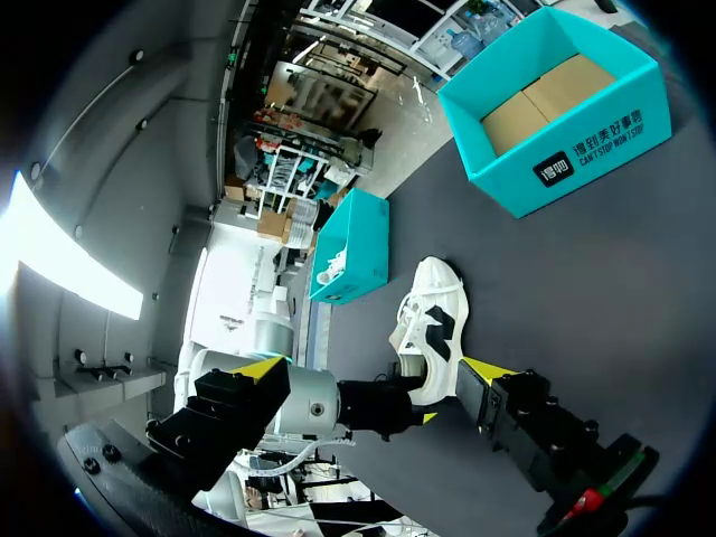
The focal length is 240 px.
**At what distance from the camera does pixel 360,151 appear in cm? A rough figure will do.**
~326 cm

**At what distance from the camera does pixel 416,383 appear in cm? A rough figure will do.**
~36 cm

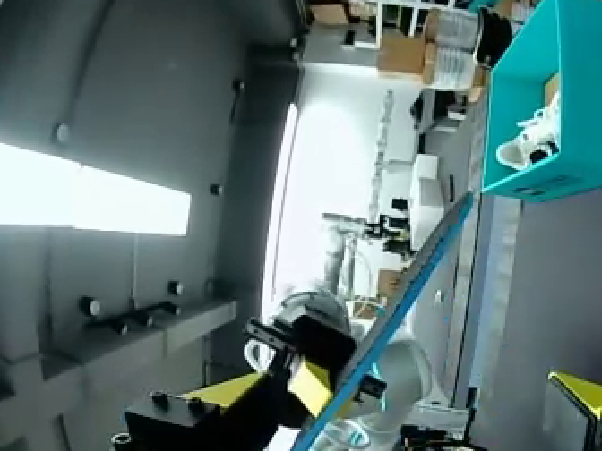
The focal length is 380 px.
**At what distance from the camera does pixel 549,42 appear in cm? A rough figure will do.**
~53 cm

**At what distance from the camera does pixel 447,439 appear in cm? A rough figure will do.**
~203 cm

